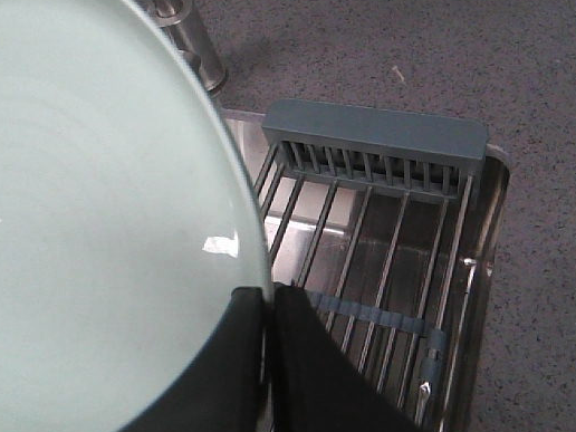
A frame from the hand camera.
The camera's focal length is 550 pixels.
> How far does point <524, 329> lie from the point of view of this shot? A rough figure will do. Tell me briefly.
Somewhere near 0.37 metres.
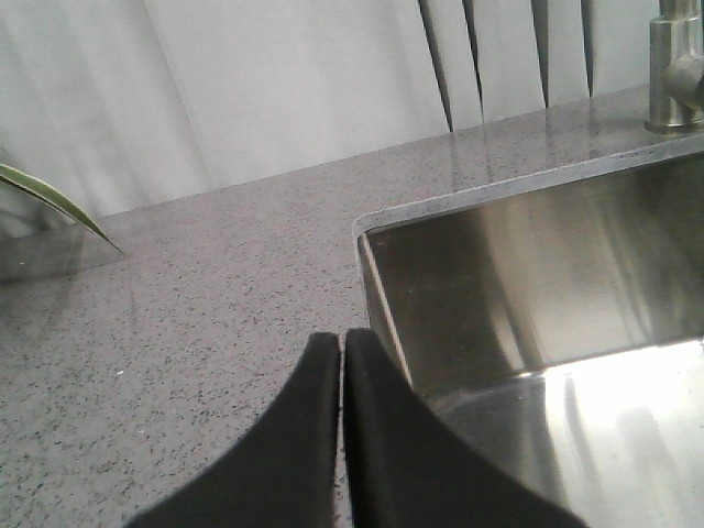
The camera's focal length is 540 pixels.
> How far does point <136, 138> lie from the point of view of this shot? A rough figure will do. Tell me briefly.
Somewhere near 0.61 metres.
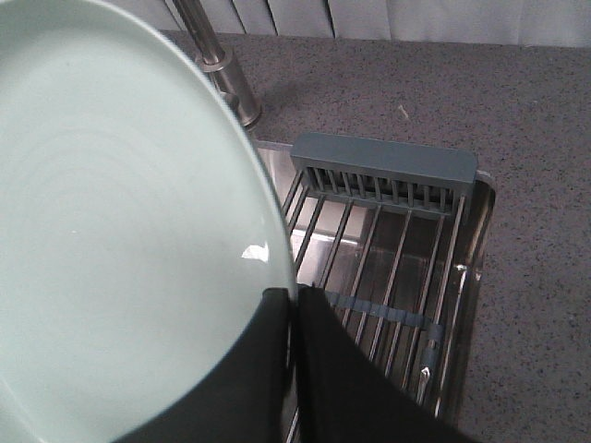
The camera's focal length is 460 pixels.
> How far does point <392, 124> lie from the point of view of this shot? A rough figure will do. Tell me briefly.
Somewhere near 0.50 metres.
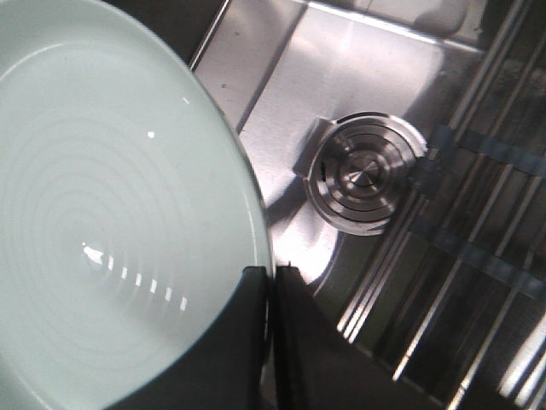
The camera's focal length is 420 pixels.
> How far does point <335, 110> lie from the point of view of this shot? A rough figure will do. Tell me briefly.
Somewhere near 0.48 metres.
